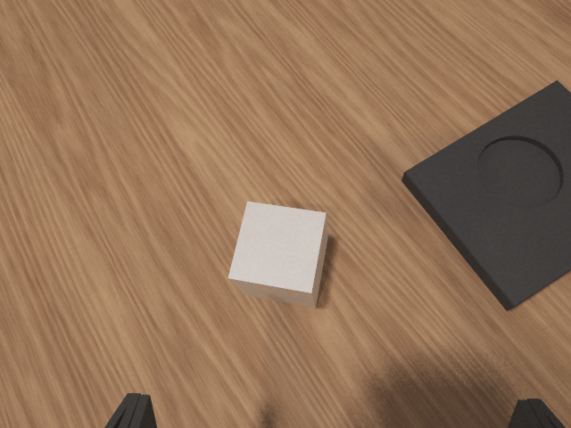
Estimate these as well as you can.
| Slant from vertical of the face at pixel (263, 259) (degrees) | 90 degrees |
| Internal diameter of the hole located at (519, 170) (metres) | 0.04 metres |
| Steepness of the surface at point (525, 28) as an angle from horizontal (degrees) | 0 degrees |
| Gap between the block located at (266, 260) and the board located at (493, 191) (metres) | 0.05 metres |
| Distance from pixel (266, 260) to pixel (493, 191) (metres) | 0.12 metres |
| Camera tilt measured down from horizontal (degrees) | 67 degrees |
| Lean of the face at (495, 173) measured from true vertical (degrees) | 90 degrees |
